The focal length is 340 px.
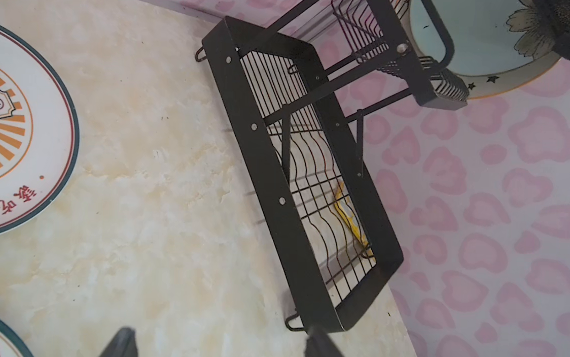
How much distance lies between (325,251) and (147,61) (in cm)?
38.2

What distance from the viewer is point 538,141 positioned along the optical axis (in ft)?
2.164

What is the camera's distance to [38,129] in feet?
0.860

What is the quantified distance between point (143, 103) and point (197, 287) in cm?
20.5

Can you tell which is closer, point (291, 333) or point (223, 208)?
point (223, 208)

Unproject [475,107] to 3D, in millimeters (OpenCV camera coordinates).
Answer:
(334, -124, 692)

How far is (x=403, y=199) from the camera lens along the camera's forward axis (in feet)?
2.534

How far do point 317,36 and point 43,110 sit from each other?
0.642 metres

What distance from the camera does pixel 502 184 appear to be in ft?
2.269

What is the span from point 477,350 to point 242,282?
1.797ft

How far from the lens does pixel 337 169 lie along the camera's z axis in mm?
698

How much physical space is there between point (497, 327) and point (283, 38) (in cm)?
62.2

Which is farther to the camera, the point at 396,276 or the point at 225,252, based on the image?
the point at 396,276

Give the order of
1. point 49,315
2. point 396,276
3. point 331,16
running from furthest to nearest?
point 396,276
point 331,16
point 49,315

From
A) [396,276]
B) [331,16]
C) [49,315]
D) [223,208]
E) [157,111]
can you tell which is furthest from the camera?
[396,276]

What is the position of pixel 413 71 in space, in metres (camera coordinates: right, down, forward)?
(0.117, -0.097, 0.350)

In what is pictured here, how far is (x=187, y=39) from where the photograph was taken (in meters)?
0.482

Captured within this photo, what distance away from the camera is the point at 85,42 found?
33.5 cm

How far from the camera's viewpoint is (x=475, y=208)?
71.5 cm

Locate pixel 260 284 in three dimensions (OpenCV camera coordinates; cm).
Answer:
(-3.6, 12.3, 44.1)

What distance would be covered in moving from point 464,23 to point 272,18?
339 mm

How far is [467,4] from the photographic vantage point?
52.7 cm

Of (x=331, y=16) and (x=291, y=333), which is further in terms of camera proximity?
(x=331, y=16)
